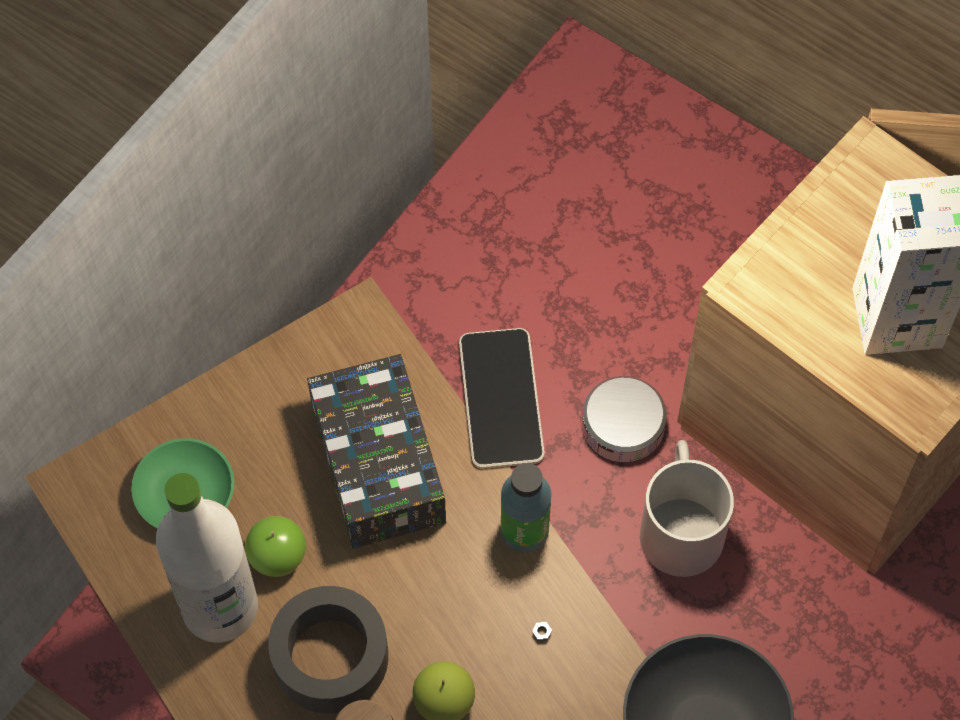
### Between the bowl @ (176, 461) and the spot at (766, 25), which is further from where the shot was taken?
The spot at (766, 25)

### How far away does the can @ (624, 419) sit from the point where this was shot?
About 7.4 feet

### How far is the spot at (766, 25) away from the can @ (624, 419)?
About 4.0 feet

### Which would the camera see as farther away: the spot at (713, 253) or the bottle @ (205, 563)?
The spot at (713, 253)

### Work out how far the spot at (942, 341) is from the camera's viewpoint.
About 6.5 feet

